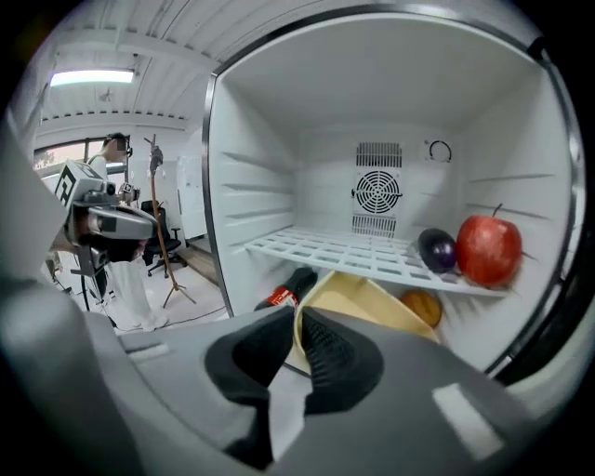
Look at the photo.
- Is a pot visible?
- Nope
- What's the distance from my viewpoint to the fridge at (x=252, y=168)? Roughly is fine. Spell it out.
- One hundred ninety-three millimetres
